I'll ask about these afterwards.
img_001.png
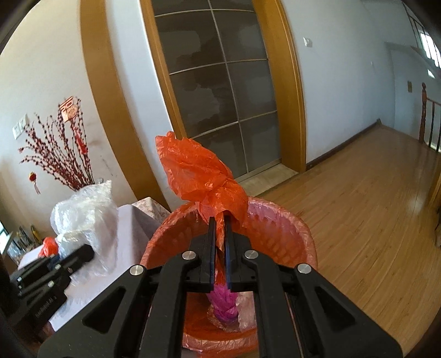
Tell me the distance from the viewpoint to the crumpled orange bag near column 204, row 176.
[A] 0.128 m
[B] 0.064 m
A

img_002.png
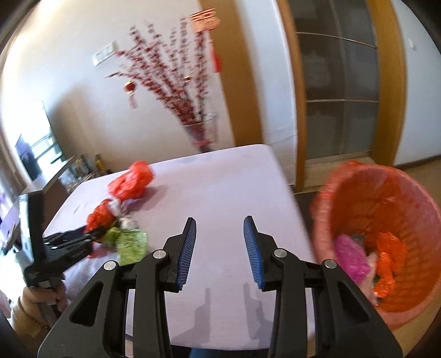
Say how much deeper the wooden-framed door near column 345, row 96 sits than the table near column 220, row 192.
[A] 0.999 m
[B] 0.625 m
B

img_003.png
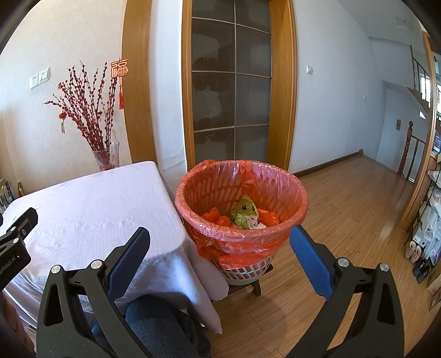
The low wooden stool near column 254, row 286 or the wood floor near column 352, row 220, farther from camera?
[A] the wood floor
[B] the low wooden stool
A

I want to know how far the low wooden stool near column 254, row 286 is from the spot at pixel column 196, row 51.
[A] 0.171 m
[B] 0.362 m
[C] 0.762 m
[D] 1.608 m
D

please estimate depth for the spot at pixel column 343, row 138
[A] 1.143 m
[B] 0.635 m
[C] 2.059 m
C

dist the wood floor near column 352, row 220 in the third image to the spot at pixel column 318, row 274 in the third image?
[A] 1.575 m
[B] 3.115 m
A

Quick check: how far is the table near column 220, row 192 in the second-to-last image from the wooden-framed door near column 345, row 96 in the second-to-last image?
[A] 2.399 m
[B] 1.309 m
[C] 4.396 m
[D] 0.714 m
B

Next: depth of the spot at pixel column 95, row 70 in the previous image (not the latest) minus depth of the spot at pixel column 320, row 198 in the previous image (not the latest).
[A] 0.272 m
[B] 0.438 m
B

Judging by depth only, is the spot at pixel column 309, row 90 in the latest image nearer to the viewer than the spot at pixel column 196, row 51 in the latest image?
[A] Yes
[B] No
B

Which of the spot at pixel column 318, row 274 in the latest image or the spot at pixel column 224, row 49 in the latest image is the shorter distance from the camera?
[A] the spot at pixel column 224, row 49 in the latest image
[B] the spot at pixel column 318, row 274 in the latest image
B

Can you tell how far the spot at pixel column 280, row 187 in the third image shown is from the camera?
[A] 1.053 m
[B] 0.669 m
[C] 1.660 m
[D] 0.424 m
D

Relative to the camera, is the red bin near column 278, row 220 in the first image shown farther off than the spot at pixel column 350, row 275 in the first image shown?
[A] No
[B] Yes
A

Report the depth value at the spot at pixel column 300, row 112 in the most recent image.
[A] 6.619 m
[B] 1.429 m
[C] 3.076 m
B

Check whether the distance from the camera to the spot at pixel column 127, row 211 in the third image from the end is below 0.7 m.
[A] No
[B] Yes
B

